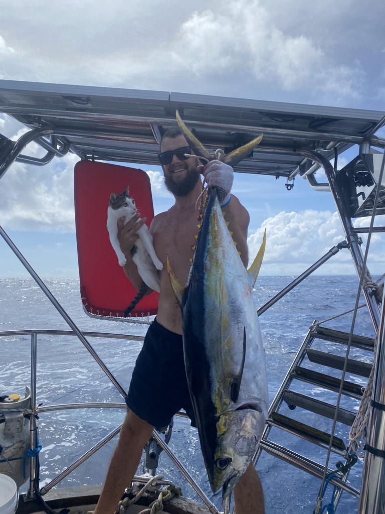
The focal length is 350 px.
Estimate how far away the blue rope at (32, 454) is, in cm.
185.4
